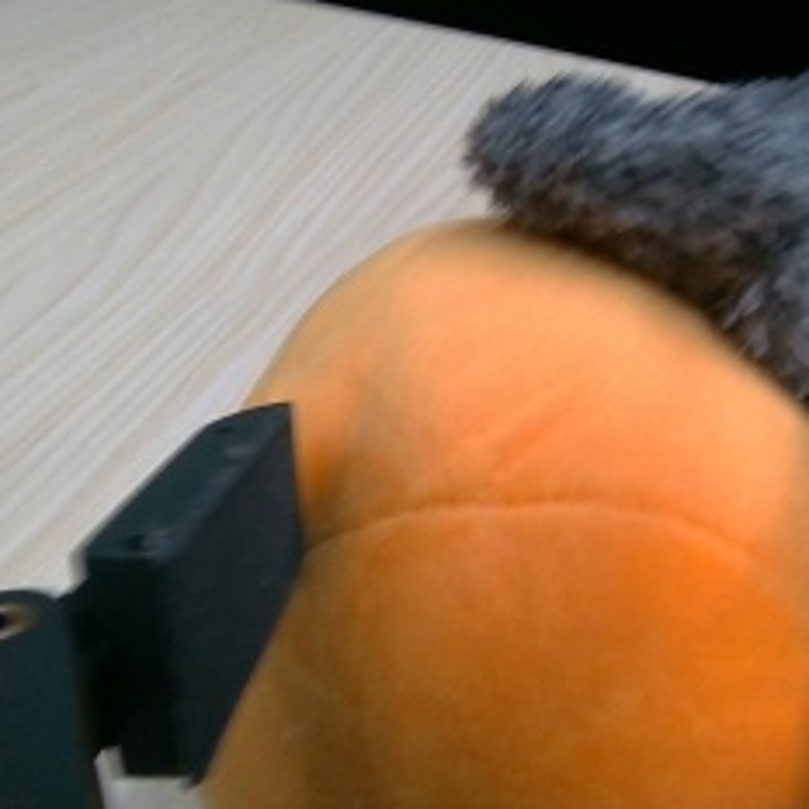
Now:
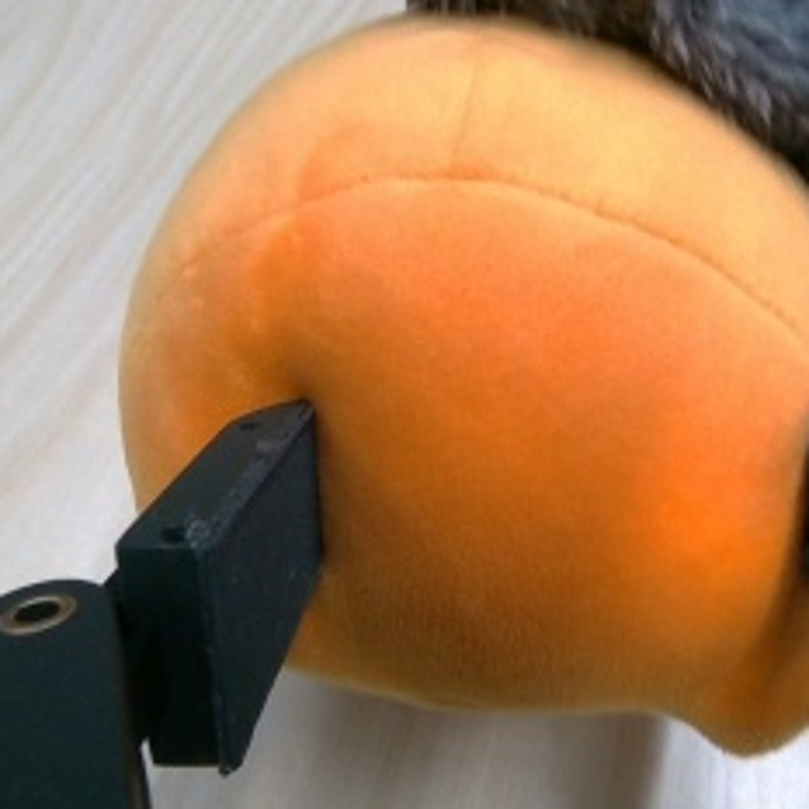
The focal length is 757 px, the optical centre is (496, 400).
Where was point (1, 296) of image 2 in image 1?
[114, 413]
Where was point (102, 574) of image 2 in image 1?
hidden
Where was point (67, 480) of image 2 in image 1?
hidden
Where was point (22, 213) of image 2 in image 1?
[144, 338]
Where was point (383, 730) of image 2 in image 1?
out of view
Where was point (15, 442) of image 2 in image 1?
hidden
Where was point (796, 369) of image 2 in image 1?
out of view
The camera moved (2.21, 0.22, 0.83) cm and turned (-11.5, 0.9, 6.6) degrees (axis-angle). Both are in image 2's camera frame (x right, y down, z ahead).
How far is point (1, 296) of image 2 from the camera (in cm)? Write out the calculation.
Same point in image 1: (114, 413)
Lens distortion: small
With the camera's turn undone = (114, 413) rotated by (11.5, -0.9, -6.6) degrees = (90, 305)
Parallax in x = 90 - 1 = 89 px
Pixels from centre = 90 - 496 = -406 px
Depth = (focal length * move right - pixels from centre * move ahead) / parallax = (757 * 2.21 - (-406) * 0.83) / 89 = (1672.97 - (-336.98)) / 89 = 2009.95 / 89 = 22.6 cm
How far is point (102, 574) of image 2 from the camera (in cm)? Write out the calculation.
Same point in image 1: hidden, so can't triangulate
Depth ≈ 17.3 cm
